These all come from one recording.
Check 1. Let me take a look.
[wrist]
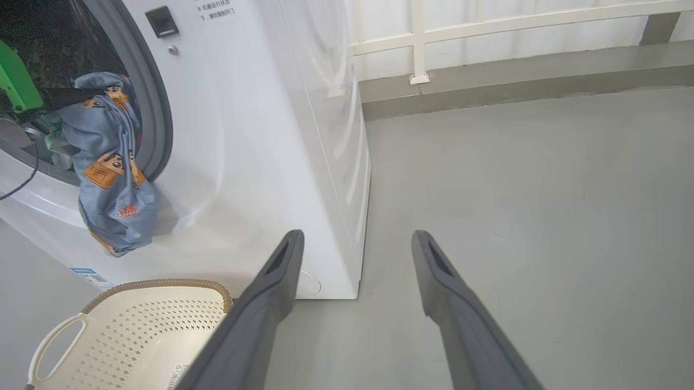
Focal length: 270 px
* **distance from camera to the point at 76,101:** 11.5 inches.
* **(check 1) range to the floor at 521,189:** 22.7 inches.
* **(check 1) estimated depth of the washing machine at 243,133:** 10.0 inches.
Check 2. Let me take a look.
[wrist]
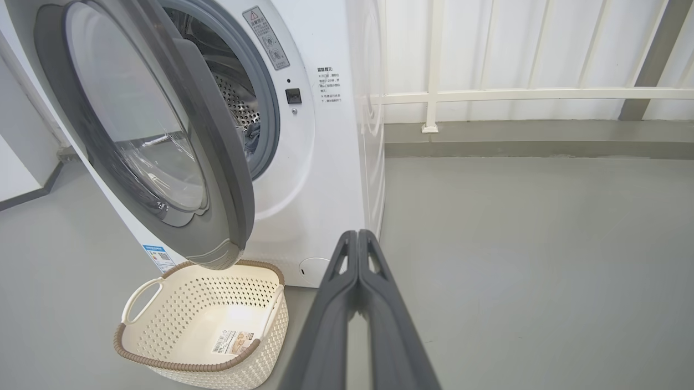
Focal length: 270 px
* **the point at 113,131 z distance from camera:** 18.4 inches.
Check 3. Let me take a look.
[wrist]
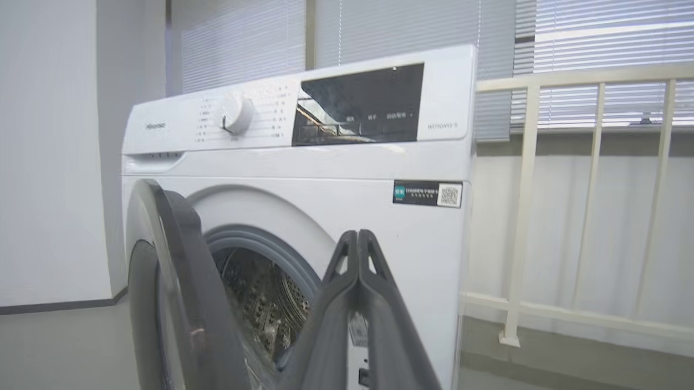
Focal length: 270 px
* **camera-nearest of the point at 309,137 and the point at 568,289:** The point at 309,137.
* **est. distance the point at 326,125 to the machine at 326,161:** 1.5 inches.
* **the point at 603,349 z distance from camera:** 36.1 inches.
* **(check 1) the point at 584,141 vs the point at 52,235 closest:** The point at 52,235.
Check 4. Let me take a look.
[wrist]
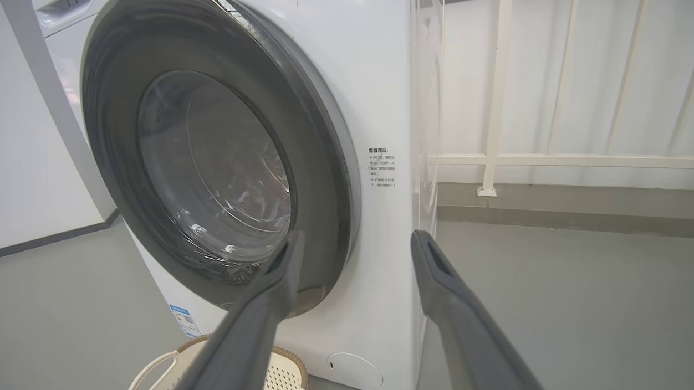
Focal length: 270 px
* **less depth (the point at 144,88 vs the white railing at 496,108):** The point at 144,88.
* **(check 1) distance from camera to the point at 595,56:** 34.5 inches.
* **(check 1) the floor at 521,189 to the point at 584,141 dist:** 10.4 inches.
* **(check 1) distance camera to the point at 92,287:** 24.5 inches.
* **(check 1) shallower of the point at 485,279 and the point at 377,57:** The point at 485,279.
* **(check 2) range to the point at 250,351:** 15.1 inches.
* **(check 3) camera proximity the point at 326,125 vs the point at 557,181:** The point at 326,125.
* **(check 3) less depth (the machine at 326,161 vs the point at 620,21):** The machine at 326,161.
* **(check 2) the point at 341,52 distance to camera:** 12.9 inches.
